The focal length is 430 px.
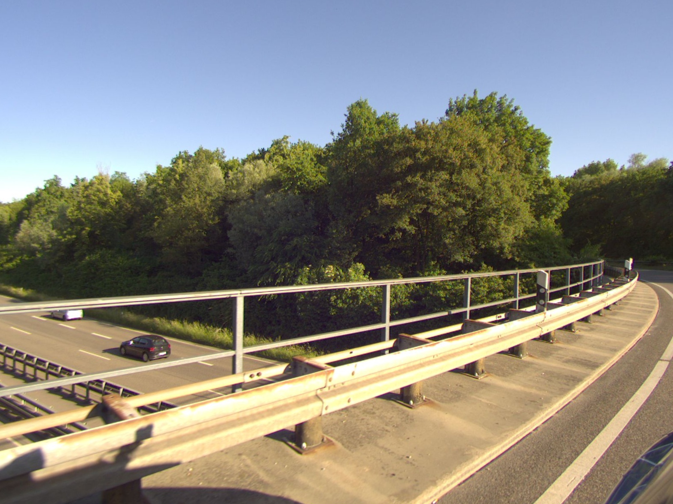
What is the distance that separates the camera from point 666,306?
12110mm

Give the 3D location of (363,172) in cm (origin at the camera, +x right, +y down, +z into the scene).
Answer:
(191, -562, 3128)

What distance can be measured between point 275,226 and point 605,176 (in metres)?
68.0

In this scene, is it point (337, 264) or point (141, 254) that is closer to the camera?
point (337, 264)

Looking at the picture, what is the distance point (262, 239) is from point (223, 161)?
26850 millimetres

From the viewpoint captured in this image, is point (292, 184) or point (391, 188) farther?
point (292, 184)

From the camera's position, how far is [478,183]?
97.5ft

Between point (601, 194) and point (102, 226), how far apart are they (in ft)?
263

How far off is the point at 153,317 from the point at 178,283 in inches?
215

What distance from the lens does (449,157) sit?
2846 cm

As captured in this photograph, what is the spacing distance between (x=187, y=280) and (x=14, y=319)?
1636 centimetres

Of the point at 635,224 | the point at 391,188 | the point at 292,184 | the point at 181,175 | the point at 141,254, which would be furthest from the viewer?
the point at 635,224

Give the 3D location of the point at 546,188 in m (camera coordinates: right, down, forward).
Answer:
(19.37, -5.68, 40.72)

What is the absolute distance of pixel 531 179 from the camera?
38390 mm

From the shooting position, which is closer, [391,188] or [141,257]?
[391,188]

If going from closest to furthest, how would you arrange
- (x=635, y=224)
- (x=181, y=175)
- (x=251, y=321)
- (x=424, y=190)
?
(x=424, y=190) < (x=251, y=321) < (x=181, y=175) < (x=635, y=224)

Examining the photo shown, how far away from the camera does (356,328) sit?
30.7 metres

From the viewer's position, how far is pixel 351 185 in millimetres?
34858

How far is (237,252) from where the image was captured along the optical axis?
38822 millimetres

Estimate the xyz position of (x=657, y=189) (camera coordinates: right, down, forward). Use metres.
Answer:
(43.17, -8.15, 60.41)

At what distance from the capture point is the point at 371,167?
30763 mm

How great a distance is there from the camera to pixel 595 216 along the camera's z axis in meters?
76.7

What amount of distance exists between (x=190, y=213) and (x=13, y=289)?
31.1 meters
